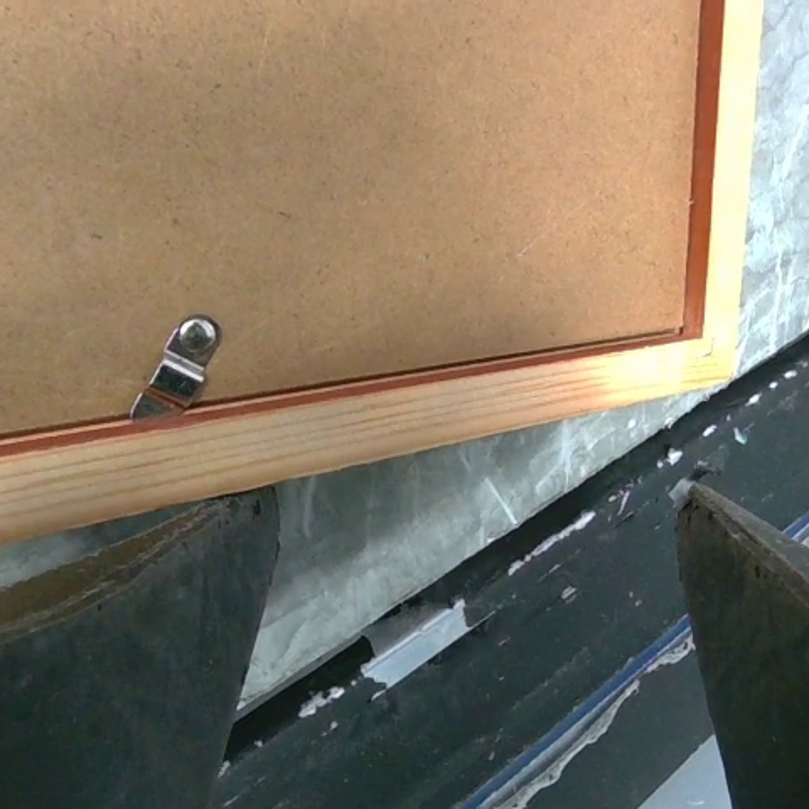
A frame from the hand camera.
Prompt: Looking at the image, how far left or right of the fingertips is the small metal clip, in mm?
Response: Maybe 53 millimetres to the left.

